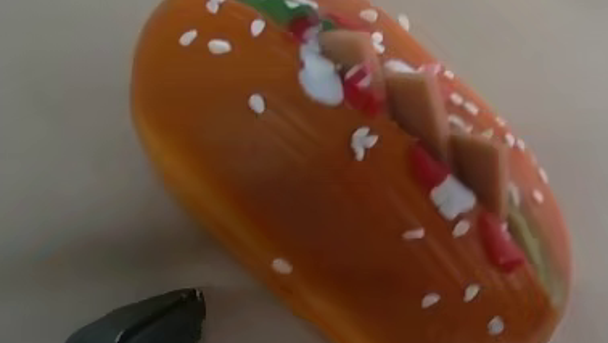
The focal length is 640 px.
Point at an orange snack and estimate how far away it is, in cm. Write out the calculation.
Position in the image: (271, 124)
Edges: (258, 275), (449, 73)
Size in the image = √((449 − 258)² + (275 − 73)²) = 278 px
Actual size ≈ 4.1 cm
Distance = focal length × actual size ÷ size in the image = 640 × 4.1 ÷ 278 = 9.4 cm
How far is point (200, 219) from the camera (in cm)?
9.6
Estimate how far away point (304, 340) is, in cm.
10.7
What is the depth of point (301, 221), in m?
0.087
